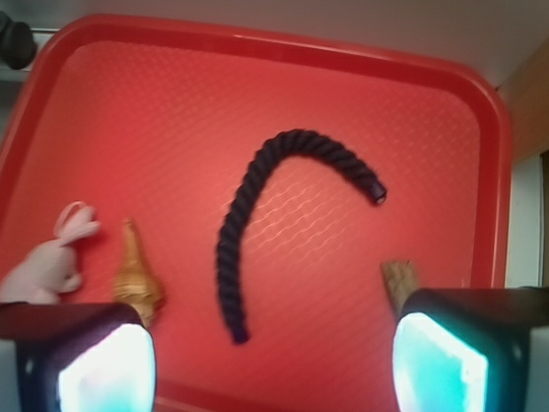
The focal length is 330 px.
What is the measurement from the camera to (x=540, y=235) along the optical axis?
25.2cm

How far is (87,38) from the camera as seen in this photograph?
0.943 ft

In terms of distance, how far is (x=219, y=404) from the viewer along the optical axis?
222 mm

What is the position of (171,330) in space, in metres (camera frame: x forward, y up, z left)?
(0.236, -0.093, 0.076)

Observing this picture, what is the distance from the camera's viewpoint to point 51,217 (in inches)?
9.96

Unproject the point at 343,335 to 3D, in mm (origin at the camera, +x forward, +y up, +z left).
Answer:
(239, -95, -51)

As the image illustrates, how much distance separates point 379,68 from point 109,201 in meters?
0.253

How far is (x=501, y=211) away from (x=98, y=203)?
31.5cm

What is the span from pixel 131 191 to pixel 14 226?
0.105 metres

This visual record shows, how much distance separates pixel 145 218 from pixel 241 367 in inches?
5.31

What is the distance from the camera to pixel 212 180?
26.1 cm

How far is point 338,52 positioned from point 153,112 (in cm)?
16.6

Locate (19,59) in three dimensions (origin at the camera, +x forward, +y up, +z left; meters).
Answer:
(0.283, 0.142, 0.246)

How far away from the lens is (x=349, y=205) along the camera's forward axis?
0.260 meters

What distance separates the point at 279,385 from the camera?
23.0 cm

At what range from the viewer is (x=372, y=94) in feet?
0.922

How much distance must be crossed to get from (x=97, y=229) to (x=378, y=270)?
8.69 inches

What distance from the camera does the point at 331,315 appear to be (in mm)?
241
